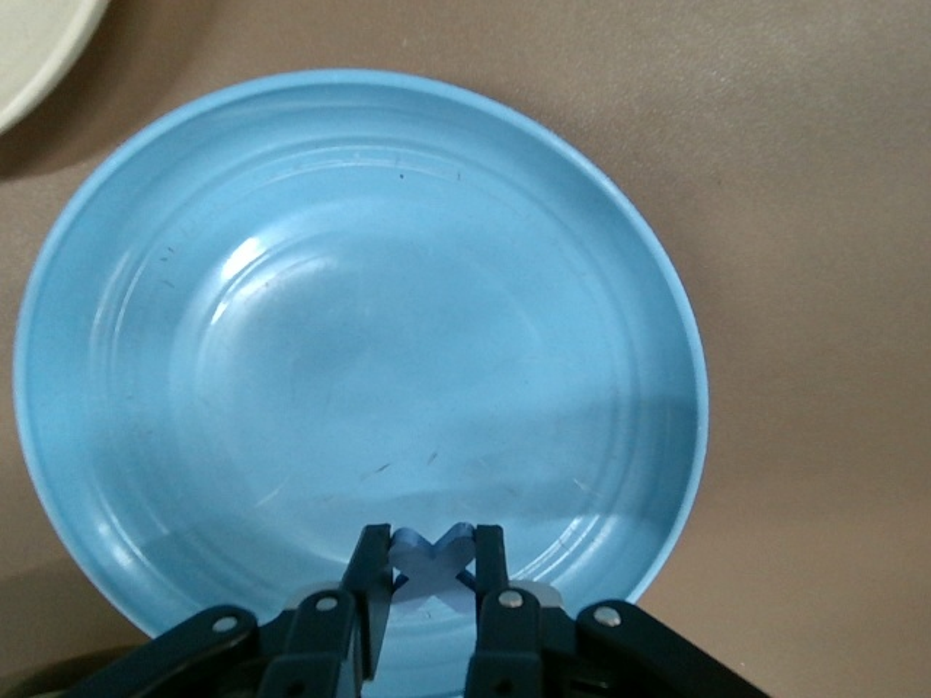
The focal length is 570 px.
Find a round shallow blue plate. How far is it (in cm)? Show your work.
Location: (344, 301)
Endpoints: (17, 363), (695, 330)
Size in the image = sqrt((695 - 17)^2 + (363 - 330)^2) = 679 px
Real size: about 18.9 cm
Distance = focal length * real size / size in the image = 570 * 18.9 / 679 = 15.9 cm
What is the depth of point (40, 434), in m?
0.165
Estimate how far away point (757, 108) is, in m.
0.162
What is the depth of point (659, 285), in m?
0.151
